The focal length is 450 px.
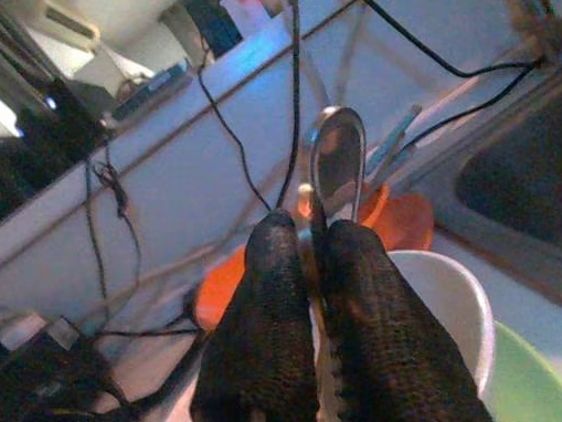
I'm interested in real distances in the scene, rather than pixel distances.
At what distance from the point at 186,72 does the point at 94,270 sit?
0.918 ft

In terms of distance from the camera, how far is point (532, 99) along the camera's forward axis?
1.566 feet

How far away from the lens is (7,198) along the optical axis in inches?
22.82

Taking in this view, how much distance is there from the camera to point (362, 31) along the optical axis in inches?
20.51

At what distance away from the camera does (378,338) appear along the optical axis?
0.204 feet

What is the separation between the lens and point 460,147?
0.482 meters

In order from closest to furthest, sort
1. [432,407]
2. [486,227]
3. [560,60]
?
[432,407] → [486,227] → [560,60]

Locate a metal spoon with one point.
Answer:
(337,159)

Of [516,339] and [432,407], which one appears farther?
[516,339]

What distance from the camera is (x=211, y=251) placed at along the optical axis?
56.1 cm

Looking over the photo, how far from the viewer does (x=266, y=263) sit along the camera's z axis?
78 millimetres

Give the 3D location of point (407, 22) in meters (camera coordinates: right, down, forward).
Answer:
(0.149, -0.221, 0.520)

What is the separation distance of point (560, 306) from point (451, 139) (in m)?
0.328

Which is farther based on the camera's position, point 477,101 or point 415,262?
point 477,101

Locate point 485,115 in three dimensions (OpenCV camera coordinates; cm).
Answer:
(23.8, -11.1, 51.6)

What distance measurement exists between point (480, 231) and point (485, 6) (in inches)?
13.42

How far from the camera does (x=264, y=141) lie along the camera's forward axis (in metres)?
0.536

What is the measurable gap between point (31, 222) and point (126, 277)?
13.4 centimetres
